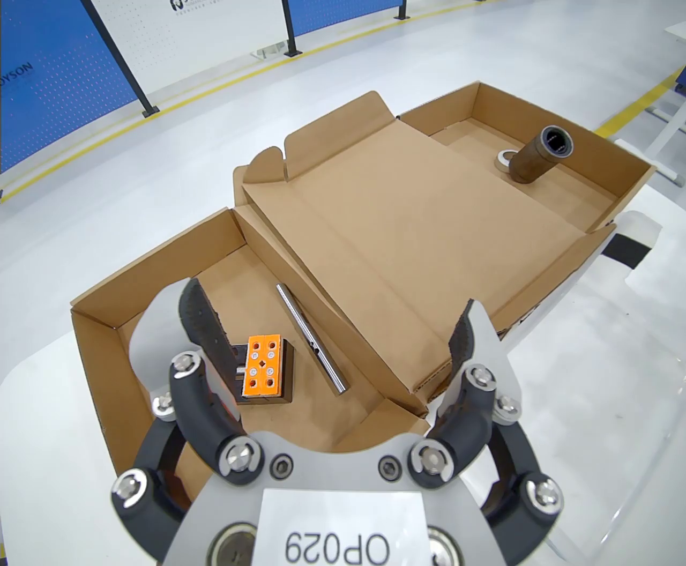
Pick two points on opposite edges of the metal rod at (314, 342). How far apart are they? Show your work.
Actual size ≈ 15.2 cm
Edges: (278, 283), (345, 392)
Size in the image = √((345 - 278)² + (392 - 283)²) = 128 px
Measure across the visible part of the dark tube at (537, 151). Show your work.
Actual size ≈ 5.0 cm
Edges: (530, 140), (548, 170)
Size in the image = √((548 - 530)² + (170 - 140)²) = 35 px
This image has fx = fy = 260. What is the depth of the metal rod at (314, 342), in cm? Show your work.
Distance from the camera = focal length · actual size / size in the image = 260 · 15.2 / 128 = 30.9 cm
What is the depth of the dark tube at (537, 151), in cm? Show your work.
Distance from the camera = focal length · actual size / size in the image = 260 · 5.0 / 35 = 37.1 cm
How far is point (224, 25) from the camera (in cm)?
210.5
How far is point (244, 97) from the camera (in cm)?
212.8
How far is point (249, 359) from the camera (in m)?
0.241
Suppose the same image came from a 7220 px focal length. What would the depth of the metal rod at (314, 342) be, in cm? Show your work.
Distance from the camera = focal length · actual size / size in the image = 7220 · 15.2 / 128 = 857.4 cm
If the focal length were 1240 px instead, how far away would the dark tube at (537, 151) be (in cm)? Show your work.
Distance from the camera = focal length · actual size / size in the image = 1240 · 5.0 / 35 = 177.1 cm
